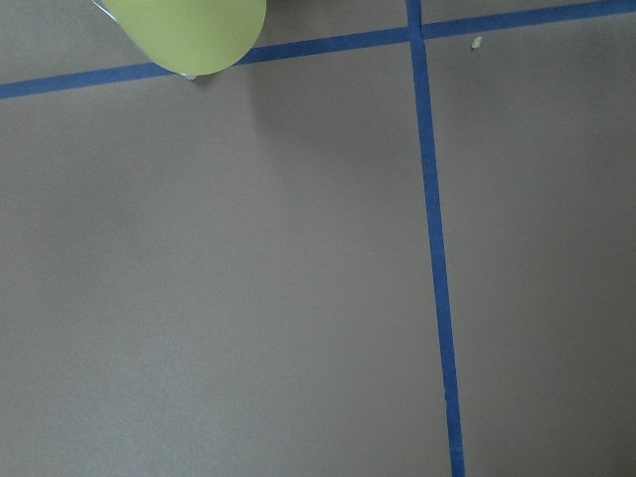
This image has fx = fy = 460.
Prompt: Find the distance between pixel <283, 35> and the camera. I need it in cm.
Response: approx. 31.8 cm

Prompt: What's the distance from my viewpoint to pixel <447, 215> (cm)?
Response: approx. 32.7 cm

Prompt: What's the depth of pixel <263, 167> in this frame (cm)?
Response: approx. 32.9 cm

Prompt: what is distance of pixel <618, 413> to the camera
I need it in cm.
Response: approx. 33.9 cm

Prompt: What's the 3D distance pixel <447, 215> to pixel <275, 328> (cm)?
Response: approx. 14.9 cm

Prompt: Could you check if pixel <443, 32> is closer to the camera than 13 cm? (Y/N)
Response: N

